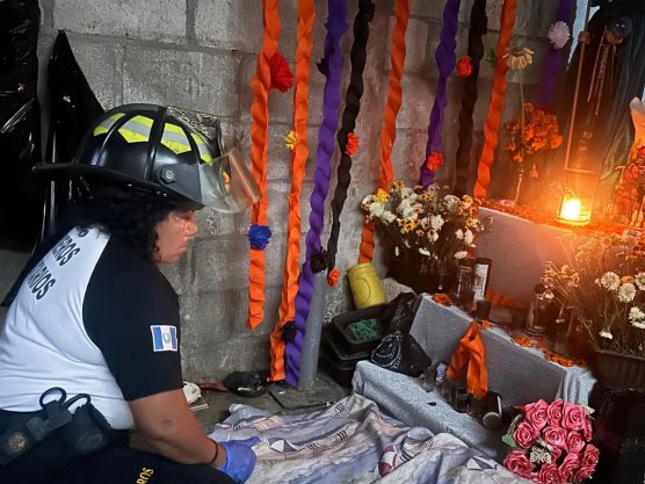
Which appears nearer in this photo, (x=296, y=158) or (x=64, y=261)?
(x=64, y=261)

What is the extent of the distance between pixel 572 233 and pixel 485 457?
3.74 feet

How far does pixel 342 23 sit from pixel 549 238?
151 cm

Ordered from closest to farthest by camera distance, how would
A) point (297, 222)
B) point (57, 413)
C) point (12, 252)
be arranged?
point (57, 413) < point (12, 252) < point (297, 222)

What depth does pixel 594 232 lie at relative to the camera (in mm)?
2719

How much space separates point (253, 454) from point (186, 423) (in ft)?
1.52

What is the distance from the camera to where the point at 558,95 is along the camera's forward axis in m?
3.66

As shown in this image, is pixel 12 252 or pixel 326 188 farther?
pixel 326 188

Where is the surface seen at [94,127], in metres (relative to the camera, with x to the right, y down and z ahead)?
(-0.62, -0.31, 1.60)

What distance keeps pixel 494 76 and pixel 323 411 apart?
2.22 m

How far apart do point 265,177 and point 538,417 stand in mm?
1690

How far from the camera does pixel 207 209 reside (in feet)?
10.0

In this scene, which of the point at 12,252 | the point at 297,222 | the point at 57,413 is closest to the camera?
the point at 57,413

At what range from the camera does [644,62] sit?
10.3ft

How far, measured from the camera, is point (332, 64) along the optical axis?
2.98m

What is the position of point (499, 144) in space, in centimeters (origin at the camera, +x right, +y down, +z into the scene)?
(121, -66, 387)

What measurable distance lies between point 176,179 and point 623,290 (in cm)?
178

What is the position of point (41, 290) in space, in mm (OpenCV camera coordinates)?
(-675, 117, 1421)

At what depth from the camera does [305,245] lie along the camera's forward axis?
3.37 m

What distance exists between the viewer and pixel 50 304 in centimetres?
138

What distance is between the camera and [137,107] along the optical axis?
1.64m

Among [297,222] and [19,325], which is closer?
[19,325]

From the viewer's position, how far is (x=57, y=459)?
1.41 m
